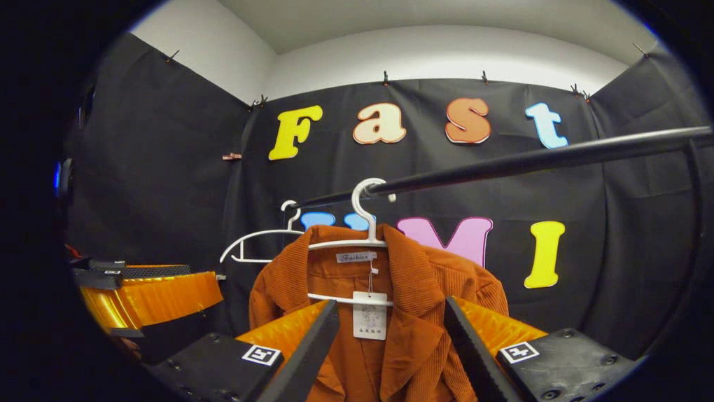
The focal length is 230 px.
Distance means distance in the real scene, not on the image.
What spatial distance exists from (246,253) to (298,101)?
0.908m

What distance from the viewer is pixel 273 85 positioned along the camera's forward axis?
166.4cm

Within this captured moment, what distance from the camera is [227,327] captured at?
33.69 inches

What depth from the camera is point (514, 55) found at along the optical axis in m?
1.036

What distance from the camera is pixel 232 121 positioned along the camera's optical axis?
1062 mm

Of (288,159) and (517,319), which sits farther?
(288,159)

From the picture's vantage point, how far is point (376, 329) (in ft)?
0.864

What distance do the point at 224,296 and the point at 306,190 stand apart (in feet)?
2.498

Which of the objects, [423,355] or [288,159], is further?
[288,159]

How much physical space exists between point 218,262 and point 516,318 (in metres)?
1.305

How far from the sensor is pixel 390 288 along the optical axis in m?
0.276

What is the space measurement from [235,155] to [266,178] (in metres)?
0.270

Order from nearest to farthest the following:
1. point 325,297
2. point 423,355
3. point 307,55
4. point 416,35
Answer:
point 423,355
point 325,297
point 416,35
point 307,55

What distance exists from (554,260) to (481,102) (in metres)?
0.786

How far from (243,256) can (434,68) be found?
5.622ft

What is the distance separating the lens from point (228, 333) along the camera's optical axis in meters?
0.849

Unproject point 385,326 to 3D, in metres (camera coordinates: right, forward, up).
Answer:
(0.032, 0.262, -0.197)

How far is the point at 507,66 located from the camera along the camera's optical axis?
1.038 m

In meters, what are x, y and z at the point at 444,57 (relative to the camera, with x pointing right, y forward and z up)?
(0.582, 1.207, 1.188)

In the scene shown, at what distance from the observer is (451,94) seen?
824mm

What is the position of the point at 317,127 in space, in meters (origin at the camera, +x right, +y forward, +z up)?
(-0.191, 0.974, 0.383)

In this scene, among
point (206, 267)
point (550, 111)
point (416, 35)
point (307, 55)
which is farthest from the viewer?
point (307, 55)

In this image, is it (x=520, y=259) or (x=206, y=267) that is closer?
(x=520, y=259)
